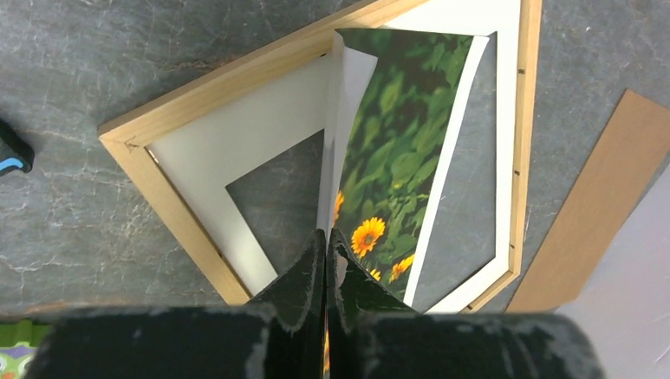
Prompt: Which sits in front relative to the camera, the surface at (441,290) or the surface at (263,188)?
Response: surface at (263,188)

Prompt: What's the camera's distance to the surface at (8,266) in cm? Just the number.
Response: 20.1

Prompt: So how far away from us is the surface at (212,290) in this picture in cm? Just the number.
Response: 28.2

